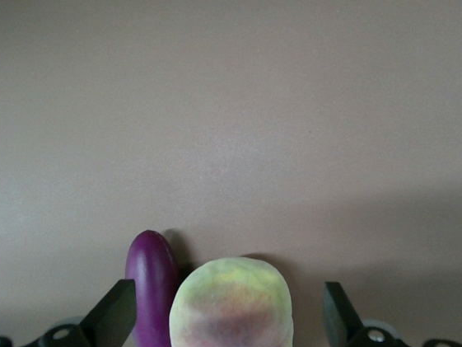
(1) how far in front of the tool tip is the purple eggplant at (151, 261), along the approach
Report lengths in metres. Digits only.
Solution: 0.048
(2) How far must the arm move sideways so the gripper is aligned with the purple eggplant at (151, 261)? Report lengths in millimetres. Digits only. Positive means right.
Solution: -57
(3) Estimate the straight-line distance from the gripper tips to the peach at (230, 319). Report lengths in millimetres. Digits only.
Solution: 17
